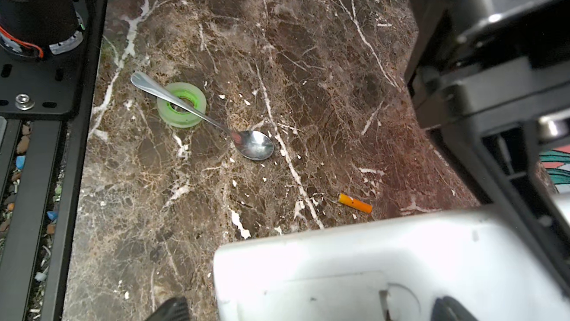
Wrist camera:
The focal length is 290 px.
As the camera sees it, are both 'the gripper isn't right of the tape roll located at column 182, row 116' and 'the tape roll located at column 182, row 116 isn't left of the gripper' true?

no

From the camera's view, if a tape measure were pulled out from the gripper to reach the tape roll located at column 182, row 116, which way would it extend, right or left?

left

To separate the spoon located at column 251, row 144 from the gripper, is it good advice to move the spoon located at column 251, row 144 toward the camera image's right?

no

